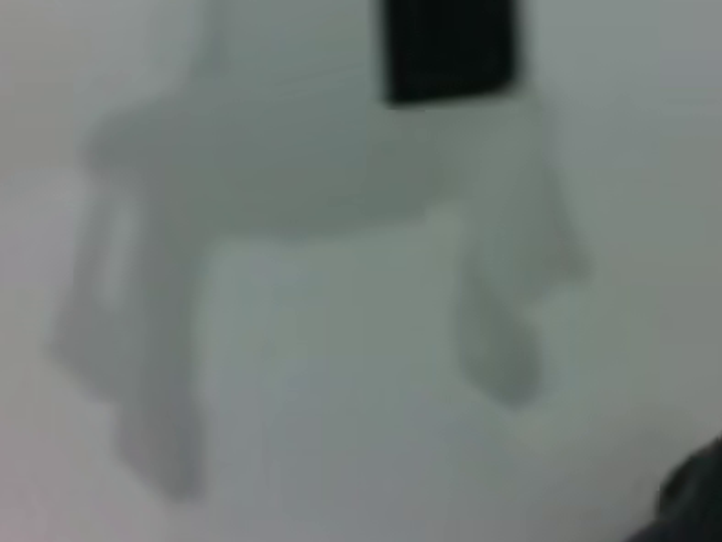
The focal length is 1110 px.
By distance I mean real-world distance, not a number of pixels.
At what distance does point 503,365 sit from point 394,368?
0.022 meters

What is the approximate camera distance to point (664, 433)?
8.64 inches

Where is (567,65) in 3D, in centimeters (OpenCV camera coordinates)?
(4.6, -4.6, 24.5)

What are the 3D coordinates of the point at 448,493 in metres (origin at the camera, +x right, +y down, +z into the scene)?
(0.017, 0.043, 0.212)

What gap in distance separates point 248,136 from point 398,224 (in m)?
0.036

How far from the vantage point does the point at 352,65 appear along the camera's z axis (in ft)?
0.789

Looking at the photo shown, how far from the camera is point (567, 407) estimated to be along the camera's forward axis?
0.725 ft

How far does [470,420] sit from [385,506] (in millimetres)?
24

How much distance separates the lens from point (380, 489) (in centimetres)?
21.2

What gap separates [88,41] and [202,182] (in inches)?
1.55

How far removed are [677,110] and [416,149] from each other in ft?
0.198

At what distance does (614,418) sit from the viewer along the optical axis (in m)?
0.220

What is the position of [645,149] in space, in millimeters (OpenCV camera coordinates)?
(63, -27, 243)

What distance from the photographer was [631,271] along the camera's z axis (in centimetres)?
23.5

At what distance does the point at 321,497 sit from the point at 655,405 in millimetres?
70

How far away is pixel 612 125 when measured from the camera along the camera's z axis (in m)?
0.244

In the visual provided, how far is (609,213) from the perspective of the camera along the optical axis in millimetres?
239

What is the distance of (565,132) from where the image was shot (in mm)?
243
